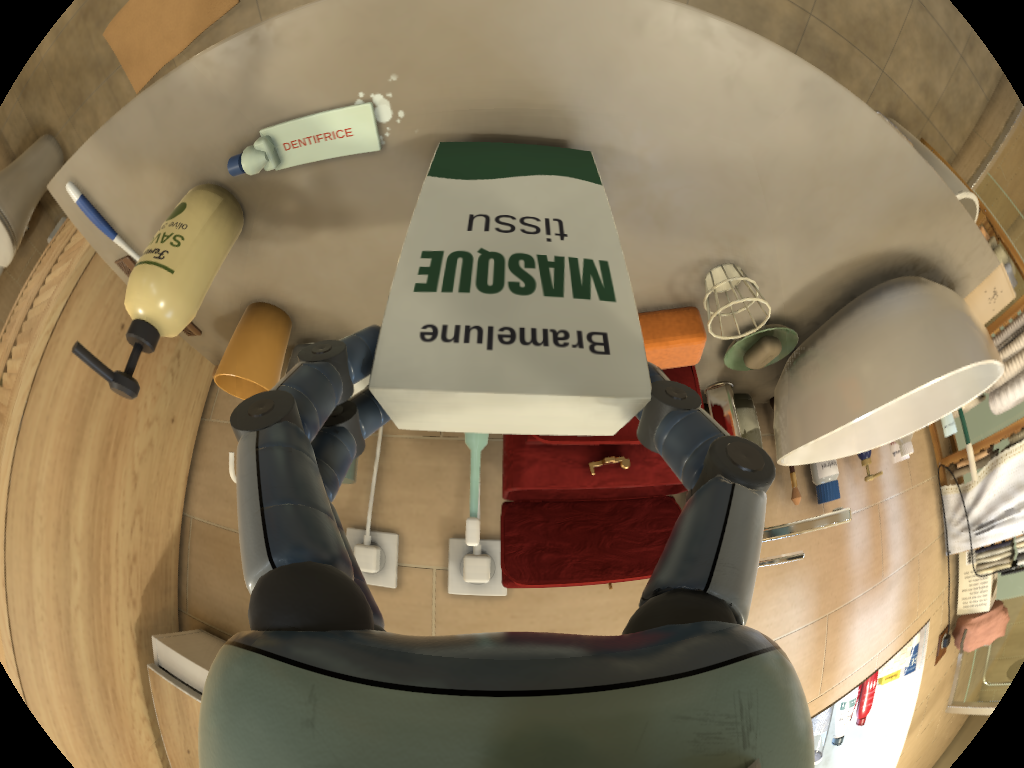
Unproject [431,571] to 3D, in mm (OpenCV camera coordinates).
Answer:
(-116, 271, 448)

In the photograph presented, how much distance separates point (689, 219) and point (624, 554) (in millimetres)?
372

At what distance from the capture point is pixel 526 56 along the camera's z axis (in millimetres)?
131

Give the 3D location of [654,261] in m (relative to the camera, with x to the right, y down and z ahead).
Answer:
(0.124, -0.107, 0.276)

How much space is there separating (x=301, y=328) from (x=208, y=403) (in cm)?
42.4

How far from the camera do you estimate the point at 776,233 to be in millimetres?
224

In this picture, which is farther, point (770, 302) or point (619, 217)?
point (770, 302)

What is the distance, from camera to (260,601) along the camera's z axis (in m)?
0.031

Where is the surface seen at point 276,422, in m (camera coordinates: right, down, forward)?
(-0.051, 0.008, 0.064)

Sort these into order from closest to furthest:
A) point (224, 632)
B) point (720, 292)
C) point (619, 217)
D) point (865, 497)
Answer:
point (619, 217) < point (720, 292) < point (224, 632) < point (865, 497)

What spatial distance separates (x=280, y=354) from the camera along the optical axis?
32.6cm

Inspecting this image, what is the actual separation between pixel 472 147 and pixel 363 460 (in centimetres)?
48.2

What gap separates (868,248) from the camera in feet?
0.671

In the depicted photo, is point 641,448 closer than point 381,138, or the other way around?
point 381,138

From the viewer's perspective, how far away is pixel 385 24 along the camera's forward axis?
0.346 ft

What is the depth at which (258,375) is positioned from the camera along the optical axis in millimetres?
289

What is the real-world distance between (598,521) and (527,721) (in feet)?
1.465

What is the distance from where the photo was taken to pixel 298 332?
1.235ft

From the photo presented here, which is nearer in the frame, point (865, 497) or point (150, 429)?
point (150, 429)

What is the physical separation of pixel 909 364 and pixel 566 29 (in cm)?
39.0

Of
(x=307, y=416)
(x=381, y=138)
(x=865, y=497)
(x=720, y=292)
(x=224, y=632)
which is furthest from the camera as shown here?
(x=865, y=497)

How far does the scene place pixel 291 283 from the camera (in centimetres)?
29.6

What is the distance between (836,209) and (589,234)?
265 mm
